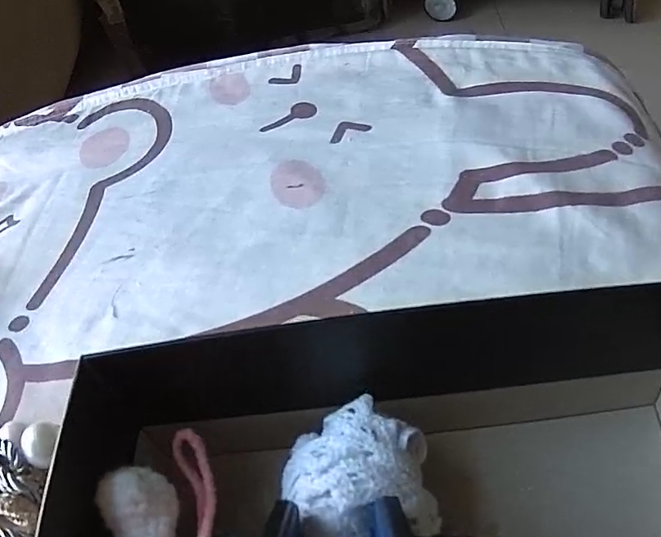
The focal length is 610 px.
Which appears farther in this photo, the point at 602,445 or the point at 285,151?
the point at 285,151

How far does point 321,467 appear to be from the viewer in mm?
144

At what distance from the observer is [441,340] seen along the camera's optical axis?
176mm

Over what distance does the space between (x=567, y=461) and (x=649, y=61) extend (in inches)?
27.42

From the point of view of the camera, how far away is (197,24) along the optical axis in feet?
2.71

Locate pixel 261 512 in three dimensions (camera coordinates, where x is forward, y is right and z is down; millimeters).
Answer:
(201, -25, 85)

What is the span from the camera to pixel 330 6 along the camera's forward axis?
822mm

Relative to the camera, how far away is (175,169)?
0.38 m

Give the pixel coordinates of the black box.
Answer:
(378,354)

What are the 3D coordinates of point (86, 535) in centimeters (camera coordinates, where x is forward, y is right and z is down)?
(15.9, -7.4, 7.7)

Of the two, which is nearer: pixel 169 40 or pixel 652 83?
pixel 652 83

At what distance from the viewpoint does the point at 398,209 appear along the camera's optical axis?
0.30m

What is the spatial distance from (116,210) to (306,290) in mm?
155

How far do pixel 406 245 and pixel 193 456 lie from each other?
0.471 feet

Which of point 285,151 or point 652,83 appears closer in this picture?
point 285,151

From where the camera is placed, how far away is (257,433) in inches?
8.30

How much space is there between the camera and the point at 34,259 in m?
0.35
